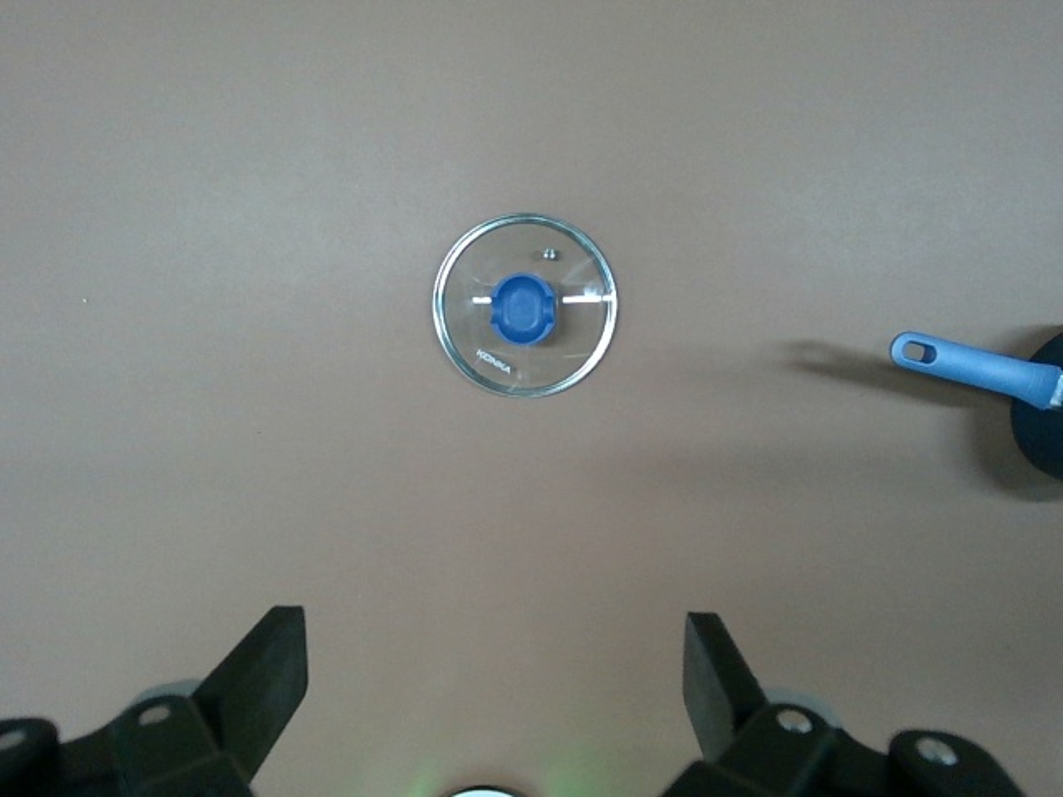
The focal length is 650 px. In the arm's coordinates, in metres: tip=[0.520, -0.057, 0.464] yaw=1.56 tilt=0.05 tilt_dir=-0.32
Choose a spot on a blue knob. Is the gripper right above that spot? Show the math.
Blue knob: pixel (522, 299)
Spot straight below the gripper: (534, 404)
Error right in the image: about -0.007 m
Error up in the image: about 0.099 m
Image right, in the arm's axes = (cos(yaw), sin(yaw)) = (cos(1.56), sin(1.56)) = (0.011, 1.000)
Image up, in the arm's axes = (-sin(yaw), cos(yaw)) = (-1.000, 0.011)
Move = error right * image right + error up * image up = -0.007 * (0.011, 1.000) + 0.099 * (-1.000, 0.011) = (-0.099, -0.006) m
Target = tip + move = (0.520, -0.057) + (-0.099, -0.006) = (0.421, -0.063) m
Distance to move = sqrt((-0.099)^2 + (-0.006)^2) = 0.099 m
Lined up (within 0.02 m)? 0.099 >= 0.02, so no
